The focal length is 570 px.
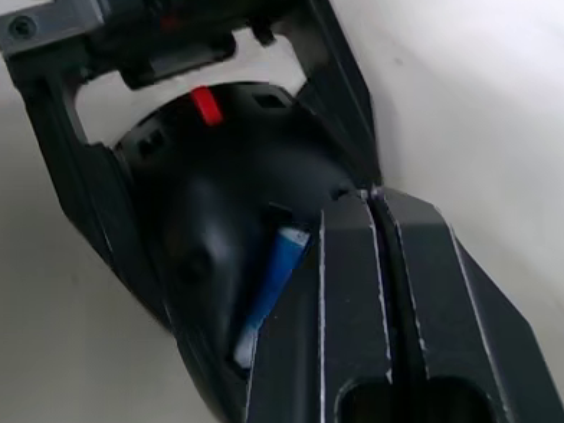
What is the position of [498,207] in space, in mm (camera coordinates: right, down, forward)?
(65, -1, 167)

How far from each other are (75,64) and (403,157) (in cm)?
10.0

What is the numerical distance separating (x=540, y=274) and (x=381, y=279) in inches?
4.11

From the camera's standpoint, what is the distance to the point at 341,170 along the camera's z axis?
15.4 centimetres

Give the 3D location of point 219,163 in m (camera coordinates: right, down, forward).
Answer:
(-0.016, -0.013, 0.145)

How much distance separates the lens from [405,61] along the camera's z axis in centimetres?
20.3

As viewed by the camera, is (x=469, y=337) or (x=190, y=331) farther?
(x=190, y=331)

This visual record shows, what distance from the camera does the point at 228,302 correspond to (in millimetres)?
130

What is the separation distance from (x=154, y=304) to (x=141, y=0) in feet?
0.242

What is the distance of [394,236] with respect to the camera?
7.5 cm

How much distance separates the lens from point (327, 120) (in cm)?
16.3

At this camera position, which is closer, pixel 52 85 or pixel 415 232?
pixel 415 232

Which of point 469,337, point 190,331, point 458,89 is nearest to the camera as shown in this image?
point 469,337

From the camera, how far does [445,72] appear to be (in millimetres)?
200

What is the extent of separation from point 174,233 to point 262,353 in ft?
0.265

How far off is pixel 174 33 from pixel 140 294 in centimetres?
7.0

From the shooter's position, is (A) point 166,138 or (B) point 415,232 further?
(A) point 166,138

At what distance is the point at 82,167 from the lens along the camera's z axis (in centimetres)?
14.1

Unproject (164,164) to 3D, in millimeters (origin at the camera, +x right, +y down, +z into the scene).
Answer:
(-31, -13, 150)

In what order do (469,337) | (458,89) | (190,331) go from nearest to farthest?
(469,337)
(190,331)
(458,89)

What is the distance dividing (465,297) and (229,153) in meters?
0.092

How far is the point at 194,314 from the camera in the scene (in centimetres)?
13.4

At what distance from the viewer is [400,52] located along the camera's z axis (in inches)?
8.10
